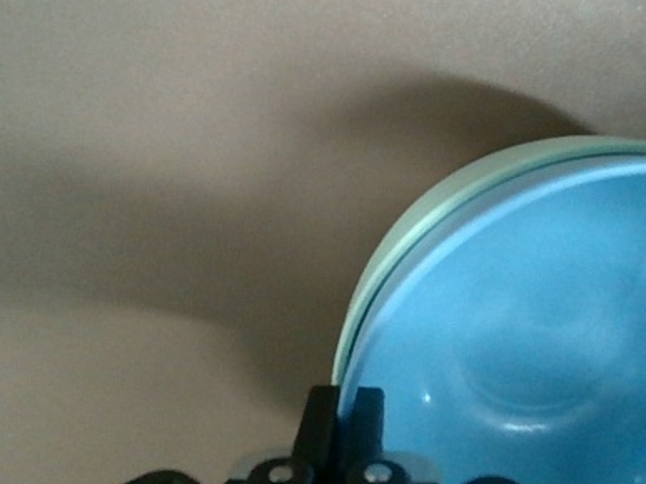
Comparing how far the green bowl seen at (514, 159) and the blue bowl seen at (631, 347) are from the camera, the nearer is the green bowl.
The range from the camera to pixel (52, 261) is 206 mm.
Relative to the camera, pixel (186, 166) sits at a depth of 194 mm.
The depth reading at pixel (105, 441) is 236 mm.
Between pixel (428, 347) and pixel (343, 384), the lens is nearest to pixel (343, 384).
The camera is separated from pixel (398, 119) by 190 mm.
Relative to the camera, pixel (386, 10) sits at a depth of 176 mm.
